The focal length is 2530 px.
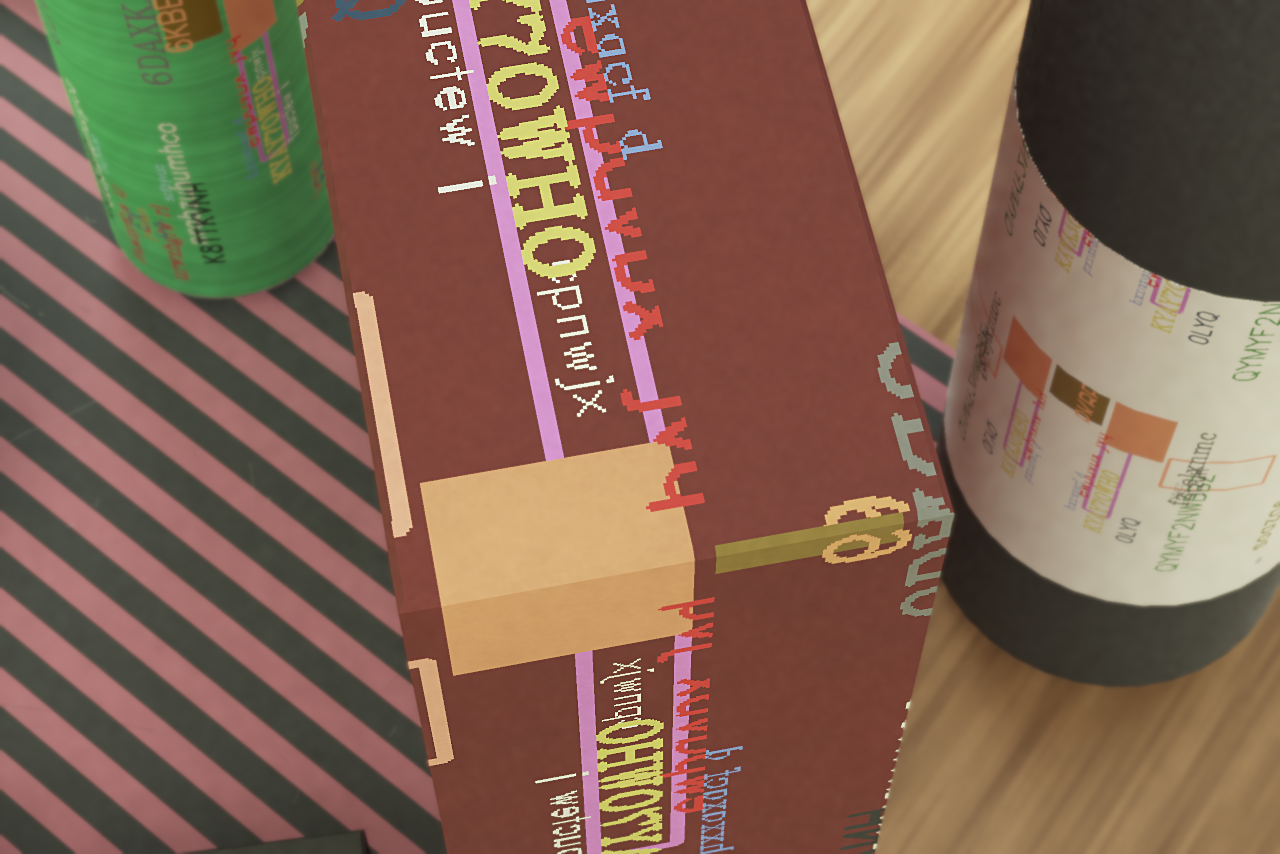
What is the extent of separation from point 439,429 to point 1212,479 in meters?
0.232

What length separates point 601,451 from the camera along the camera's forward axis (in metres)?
0.237

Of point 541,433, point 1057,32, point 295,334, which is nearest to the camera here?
point 541,433

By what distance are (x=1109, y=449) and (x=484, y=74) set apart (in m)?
0.207

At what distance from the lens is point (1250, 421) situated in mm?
420

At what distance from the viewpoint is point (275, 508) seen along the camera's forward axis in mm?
539

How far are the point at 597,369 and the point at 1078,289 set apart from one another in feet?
0.597

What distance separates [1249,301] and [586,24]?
16.2 cm

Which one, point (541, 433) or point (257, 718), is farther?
point (257, 718)

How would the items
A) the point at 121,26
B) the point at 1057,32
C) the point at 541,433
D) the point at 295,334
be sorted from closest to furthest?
the point at 541,433
the point at 1057,32
the point at 121,26
the point at 295,334

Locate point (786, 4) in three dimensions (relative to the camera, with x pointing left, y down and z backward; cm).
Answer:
(-1.5, -4.4, -26.3)

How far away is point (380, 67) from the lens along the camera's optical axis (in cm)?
25.9

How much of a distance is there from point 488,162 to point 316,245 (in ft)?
1.027

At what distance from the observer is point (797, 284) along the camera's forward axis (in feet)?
0.808

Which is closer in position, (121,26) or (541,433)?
(541,433)

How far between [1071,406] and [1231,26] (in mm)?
101

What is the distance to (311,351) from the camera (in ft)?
1.830

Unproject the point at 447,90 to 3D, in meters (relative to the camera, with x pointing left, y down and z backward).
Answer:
(0.020, -0.034, -0.258)

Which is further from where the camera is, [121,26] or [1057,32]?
[121,26]

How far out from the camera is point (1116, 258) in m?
0.393

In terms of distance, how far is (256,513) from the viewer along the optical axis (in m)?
0.539

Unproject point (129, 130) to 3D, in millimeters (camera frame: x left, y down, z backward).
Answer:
(102, -59, -506)

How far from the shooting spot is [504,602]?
0.233 m
